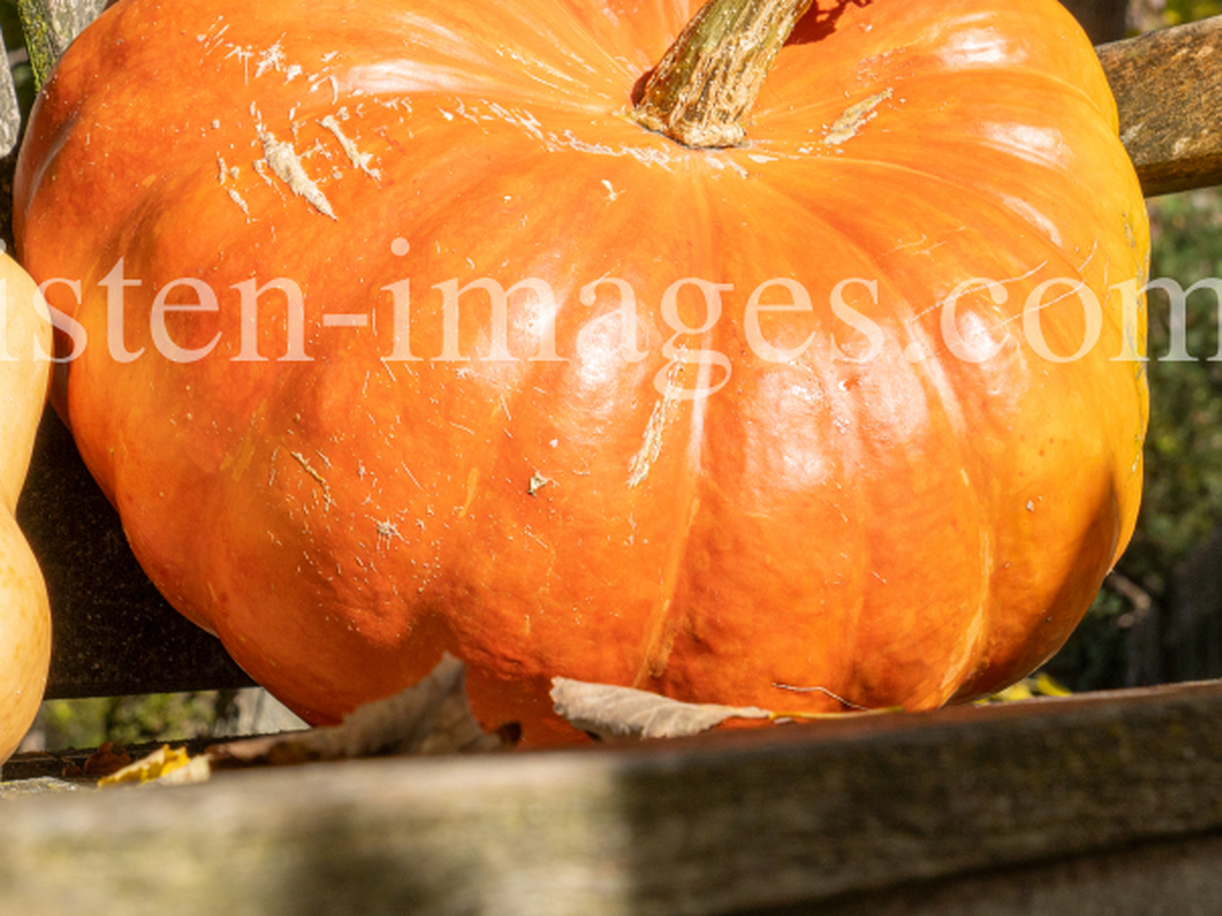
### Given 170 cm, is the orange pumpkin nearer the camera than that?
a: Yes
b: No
a

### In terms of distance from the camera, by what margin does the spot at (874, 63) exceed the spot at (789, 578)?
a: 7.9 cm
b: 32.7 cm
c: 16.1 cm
c

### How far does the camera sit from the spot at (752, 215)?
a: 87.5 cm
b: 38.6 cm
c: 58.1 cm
a

